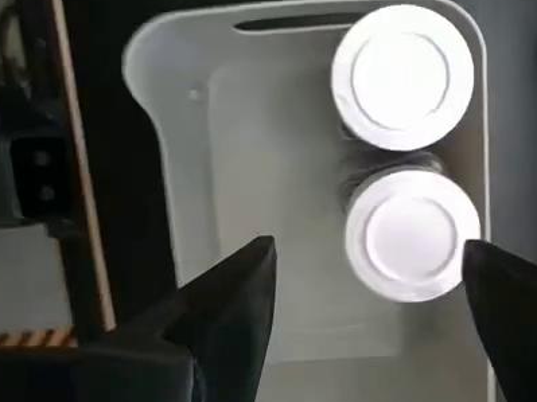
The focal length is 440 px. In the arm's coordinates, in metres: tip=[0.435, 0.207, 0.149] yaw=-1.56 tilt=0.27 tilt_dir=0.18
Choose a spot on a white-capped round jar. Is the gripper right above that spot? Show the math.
White-capped round jar: pixel (401, 63)
Spot straight below the gripper: (368, 225)
Error right in the picture ≈ 0.011 m
Error up in the picture ≈ 0.054 m
Picture right, in the arm's axes = (cos(yaw), sin(yaw)) = (cos(-1.56), sin(-1.56)) = (0.011, -1.000)
Picture up, in the arm's axes = (-sin(yaw), cos(yaw)) = (1.000, 0.011)
Move = error right × picture right + error up × picture up = 0.011 × (0.011, -1.000) + 0.054 × (1.000, 0.011) = (0.054, -0.010) m
Target = tip + move = (0.435, 0.207) + (0.054, -0.010) = (0.489, 0.197) m
Distance to move = √(0.054² + (-0.010)²) = 0.055 m
Lined up (within 0.02 m)? 0.055 ≥ 0.02, so no
